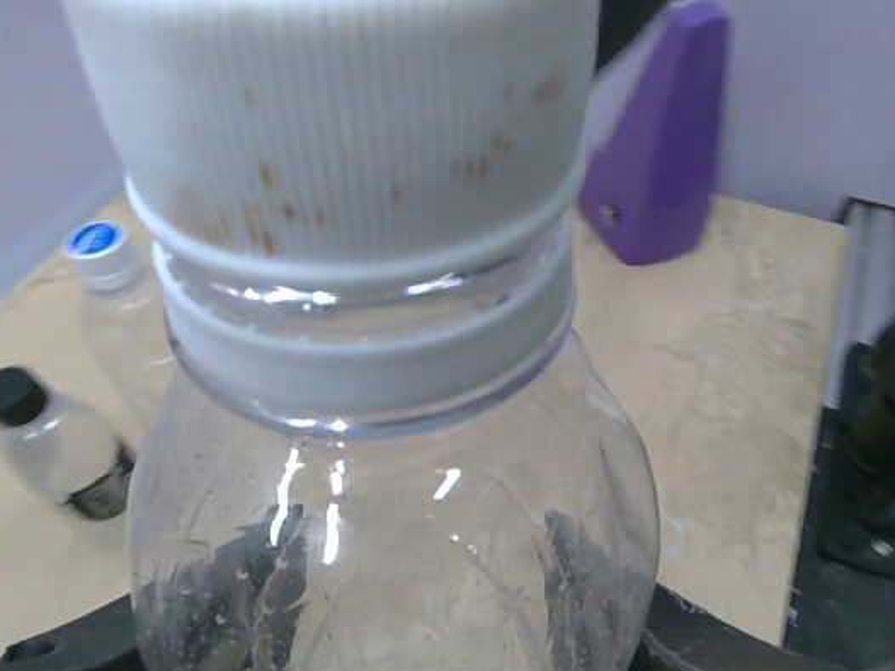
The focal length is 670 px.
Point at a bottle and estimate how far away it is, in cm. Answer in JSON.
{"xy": [62, 450], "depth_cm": 37.4}
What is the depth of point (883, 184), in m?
0.623
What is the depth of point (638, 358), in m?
0.546
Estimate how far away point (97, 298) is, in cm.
34.3
